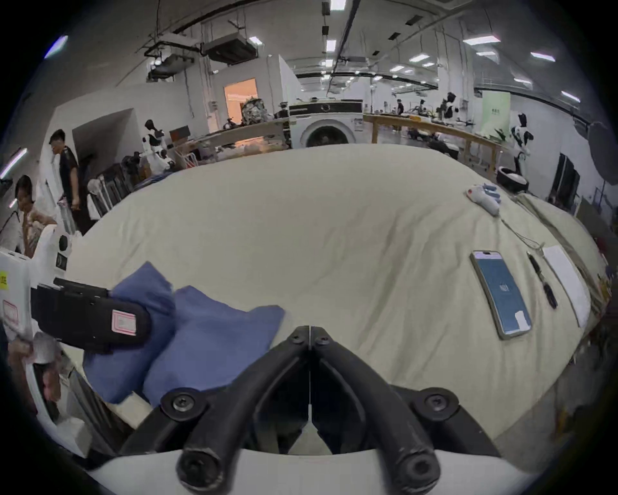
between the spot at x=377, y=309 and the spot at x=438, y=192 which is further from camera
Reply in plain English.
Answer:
That would be the spot at x=438, y=192.
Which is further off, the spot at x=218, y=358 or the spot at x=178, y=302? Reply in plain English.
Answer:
The spot at x=178, y=302, it's more distant.
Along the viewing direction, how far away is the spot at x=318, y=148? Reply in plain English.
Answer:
Roughly 88.3 cm.
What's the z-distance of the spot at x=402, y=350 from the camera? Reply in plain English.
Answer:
15.1 cm from the camera.
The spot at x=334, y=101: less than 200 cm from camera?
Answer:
yes
